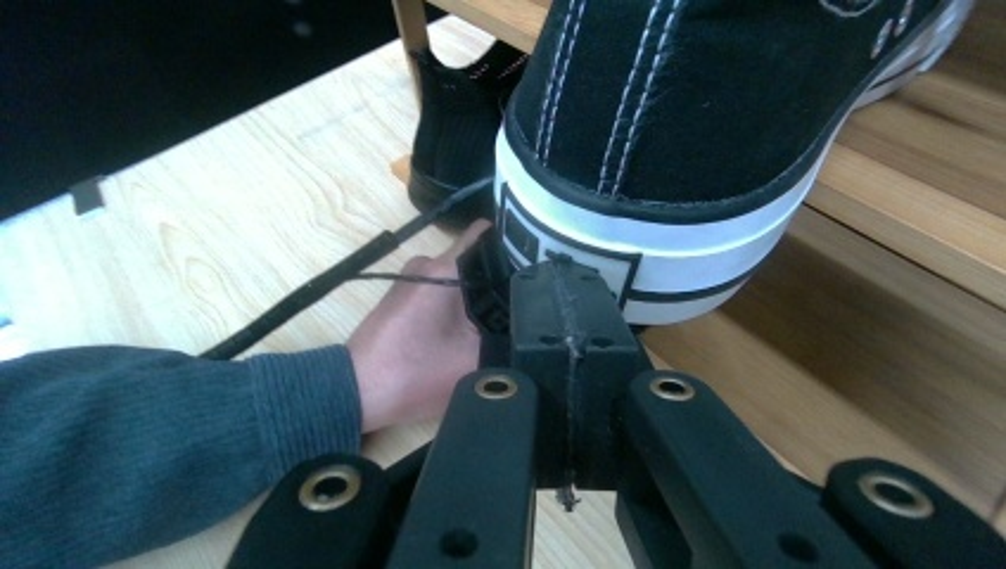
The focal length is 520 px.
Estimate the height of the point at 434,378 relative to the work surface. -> 0.061 meters
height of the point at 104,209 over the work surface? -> 0.000 meters
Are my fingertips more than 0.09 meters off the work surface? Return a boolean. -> true
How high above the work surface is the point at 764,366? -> 0.000 meters
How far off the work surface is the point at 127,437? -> 0.092 meters
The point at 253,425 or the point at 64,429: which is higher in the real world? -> the point at 64,429
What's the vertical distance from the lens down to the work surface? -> 0.299 meters
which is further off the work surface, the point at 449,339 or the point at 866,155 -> the point at 866,155
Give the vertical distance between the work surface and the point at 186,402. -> 0.090 meters
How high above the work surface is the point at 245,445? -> 0.073 meters
